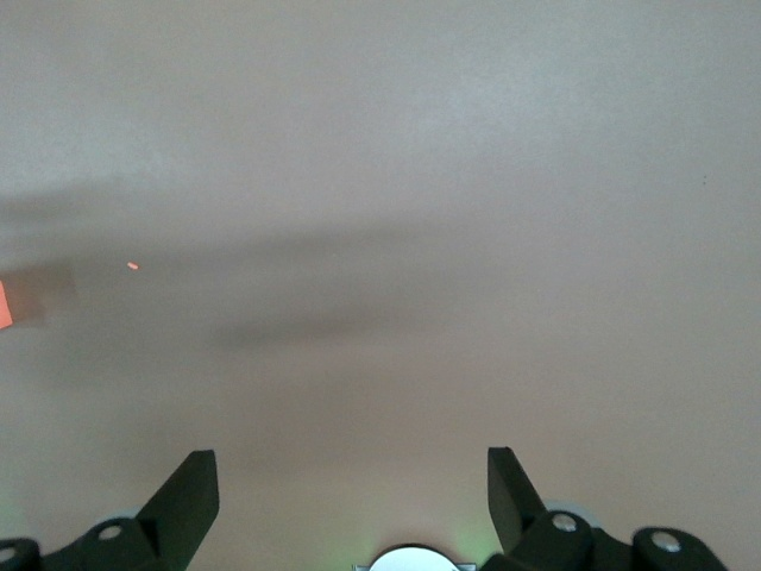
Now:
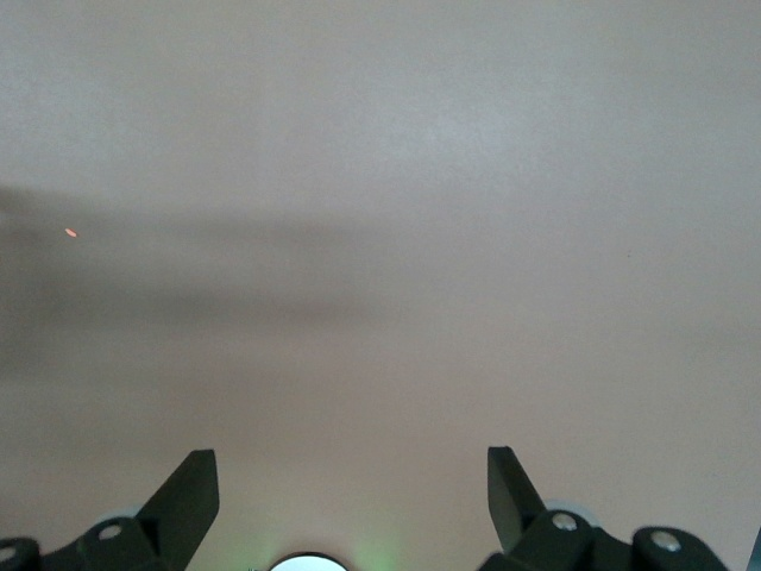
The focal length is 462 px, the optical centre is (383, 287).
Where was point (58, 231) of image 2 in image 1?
[121, 265]
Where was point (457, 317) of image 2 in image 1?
[520, 283]
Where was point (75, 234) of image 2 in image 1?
[137, 267]
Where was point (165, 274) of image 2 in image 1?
[223, 289]
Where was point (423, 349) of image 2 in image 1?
[490, 323]
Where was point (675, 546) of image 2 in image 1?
on the gripper
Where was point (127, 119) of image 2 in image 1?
[162, 148]
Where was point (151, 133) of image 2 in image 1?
[185, 157]
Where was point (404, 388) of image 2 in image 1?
[477, 367]
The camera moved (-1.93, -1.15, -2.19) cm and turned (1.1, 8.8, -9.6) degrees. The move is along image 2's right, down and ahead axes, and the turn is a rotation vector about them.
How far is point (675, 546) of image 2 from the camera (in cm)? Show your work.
Same point in image 1: it moves with the camera, so can't triangulate
Depth ≈ 9.3 cm
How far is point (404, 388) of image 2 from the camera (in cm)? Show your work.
Same point in image 1: (477, 367)
Lens distortion: small
Without the rotation = (477, 367) rotated by (-1.1, -8.8, 9.6) degrees = (390, 383)
Disparity in x = 390 - 404 = -14 px
Pixels from centre = 390 - 383 = 7 px
Depth = (focal length * move right - pixels from centre * move ahead) / disparity = (462 * (-1.93) - 7 * (-2.19)) / (-14) = (-891.66 - (-15.33)) / (-14) = -876.33 / (-14) = 62.6 cm
